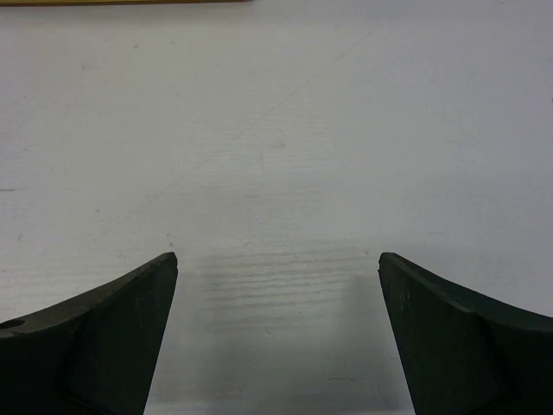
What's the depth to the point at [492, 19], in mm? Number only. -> 242
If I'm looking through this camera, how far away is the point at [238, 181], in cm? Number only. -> 19.1
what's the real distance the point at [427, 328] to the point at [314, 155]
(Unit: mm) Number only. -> 120
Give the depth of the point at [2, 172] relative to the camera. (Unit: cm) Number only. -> 18.7
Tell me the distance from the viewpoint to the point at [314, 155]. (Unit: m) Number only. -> 0.198
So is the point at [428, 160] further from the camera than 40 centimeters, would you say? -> nope
